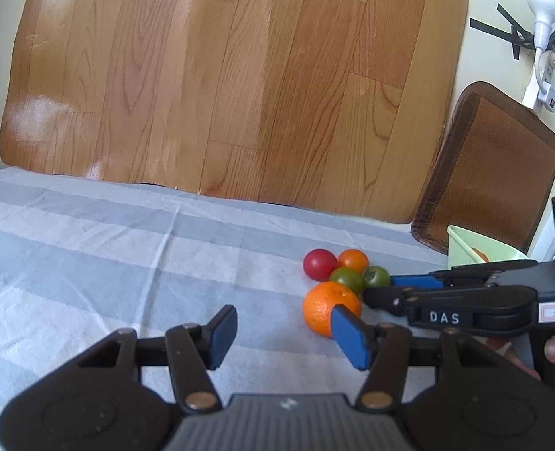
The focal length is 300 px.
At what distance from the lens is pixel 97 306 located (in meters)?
0.168

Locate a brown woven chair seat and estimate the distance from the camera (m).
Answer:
(488, 159), 0.425 m

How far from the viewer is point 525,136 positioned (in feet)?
1.312

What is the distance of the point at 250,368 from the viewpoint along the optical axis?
0.158 metres

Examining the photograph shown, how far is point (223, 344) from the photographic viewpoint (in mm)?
111

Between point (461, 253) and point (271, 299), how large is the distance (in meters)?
0.250

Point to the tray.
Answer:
(460, 247)

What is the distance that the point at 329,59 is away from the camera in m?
0.371

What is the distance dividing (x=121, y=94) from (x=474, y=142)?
569mm

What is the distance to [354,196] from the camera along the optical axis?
46.5 centimetres

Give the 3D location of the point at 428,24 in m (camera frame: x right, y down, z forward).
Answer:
(0.229, -0.318, 0.340)

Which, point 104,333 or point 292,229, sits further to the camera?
point 292,229

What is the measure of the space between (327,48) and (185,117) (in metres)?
0.223

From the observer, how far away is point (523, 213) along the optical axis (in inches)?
19.19

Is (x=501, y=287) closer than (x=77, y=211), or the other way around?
(x=501, y=287)

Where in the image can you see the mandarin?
(327, 307)

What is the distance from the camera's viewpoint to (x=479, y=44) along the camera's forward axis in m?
0.355

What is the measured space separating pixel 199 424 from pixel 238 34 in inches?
16.93

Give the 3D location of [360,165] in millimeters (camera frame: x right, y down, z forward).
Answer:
(128, -94, 443)

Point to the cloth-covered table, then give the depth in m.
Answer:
(81, 255), 0.208 m

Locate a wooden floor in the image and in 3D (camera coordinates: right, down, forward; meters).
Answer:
(221, 79), at (-0.078, -0.204, 0.375)

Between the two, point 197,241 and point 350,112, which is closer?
point 197,241
